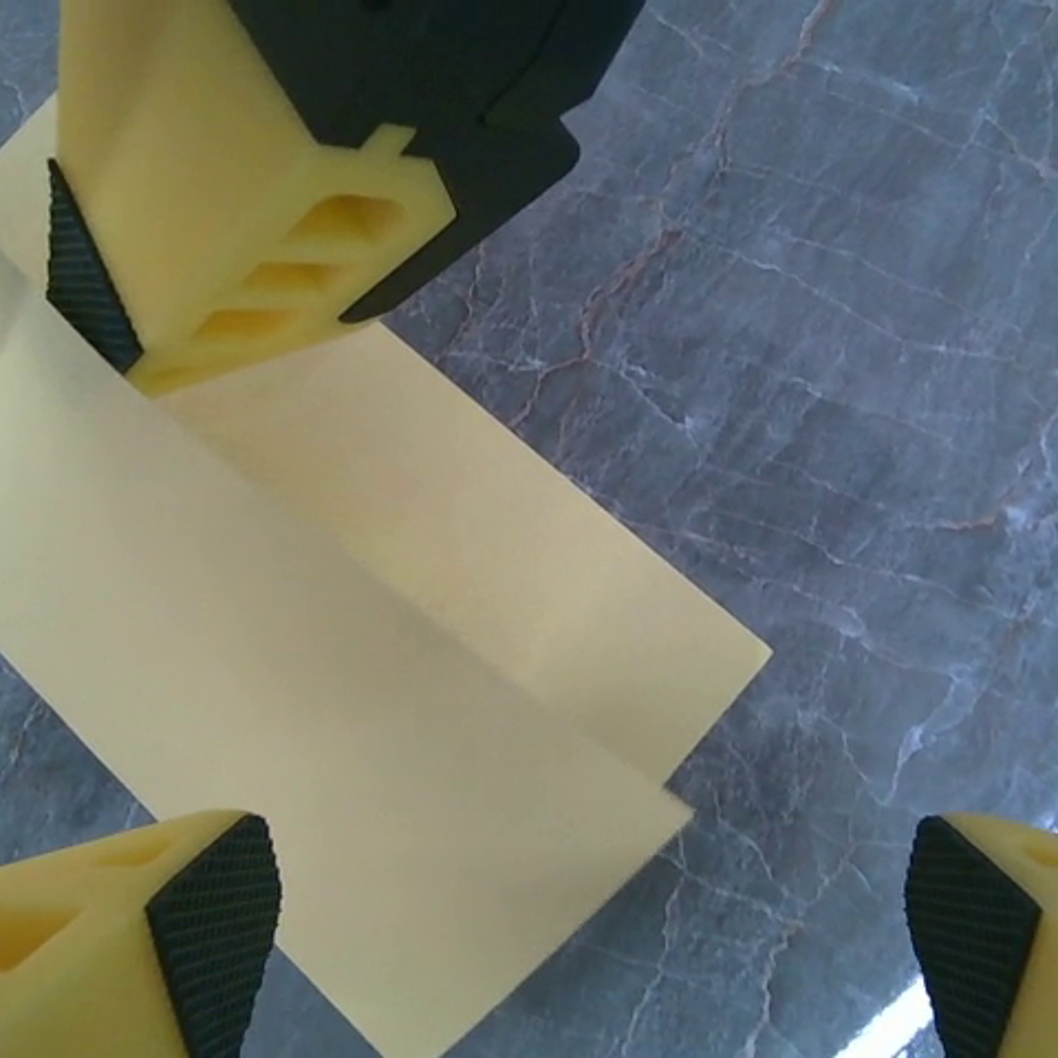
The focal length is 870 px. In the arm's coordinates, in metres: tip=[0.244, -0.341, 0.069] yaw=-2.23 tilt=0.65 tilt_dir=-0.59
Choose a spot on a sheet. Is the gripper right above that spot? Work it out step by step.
Sheet: at (300, 591)
Where the gripper would land: (611, 797)
Gap right in the image ~ -0.057 m
Gap up in the image ~ 0.036 m
Image right, in the arm's axes = (cos(yaw), sin(yaw)) = (cos(-2.23), sin(-2.23)) = (-0.612, -0.790)
Image up, in the arm's axes = (-sin(yaw), cos(yaw)) = (0.790, -0.612)
Move = gap right * image right + gap up * image up = -0.057 * (-0.612, -0.790) + 0.036 * (0.790, -0.612) = (0.063, 0.023) m
Target = tip + move = (0.244, -0.341) + (0.063, 0.023) = (0.307, -0.318) m
Length of the move = sqrt(0.063**2 + 0.023**2) = 0.067 m
Lined up (within 0.02 m)? 0.067 >= 0.02, so no
